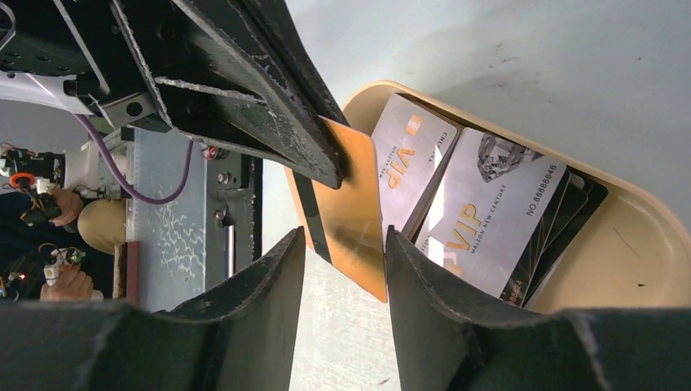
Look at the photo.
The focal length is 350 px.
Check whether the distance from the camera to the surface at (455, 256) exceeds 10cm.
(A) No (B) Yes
B
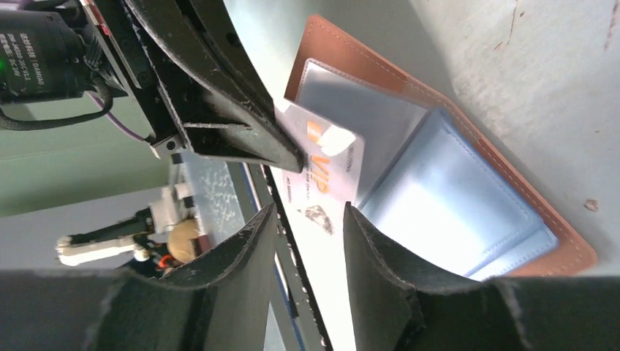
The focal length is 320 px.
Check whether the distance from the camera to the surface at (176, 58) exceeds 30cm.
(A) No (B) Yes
A
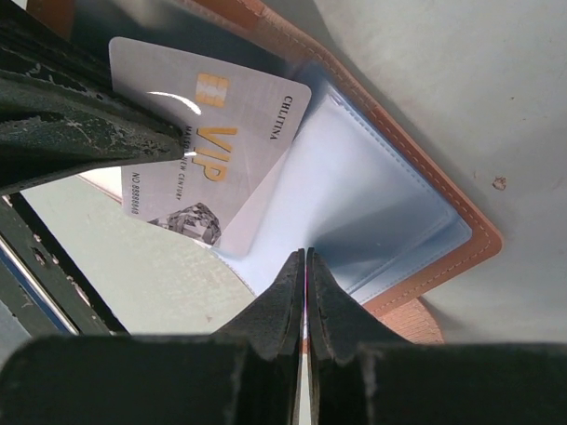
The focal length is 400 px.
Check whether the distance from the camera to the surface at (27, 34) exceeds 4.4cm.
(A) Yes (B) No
A
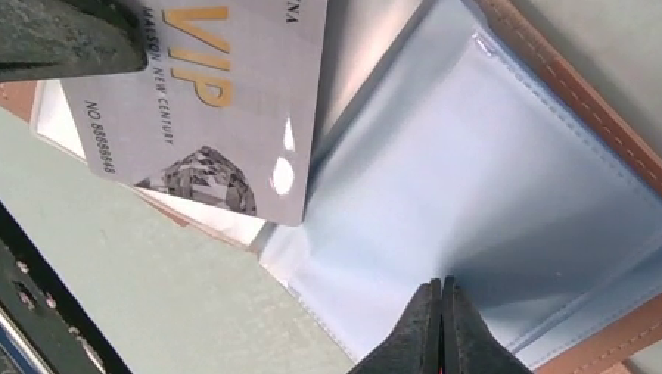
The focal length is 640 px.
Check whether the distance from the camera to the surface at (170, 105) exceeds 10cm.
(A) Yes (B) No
A
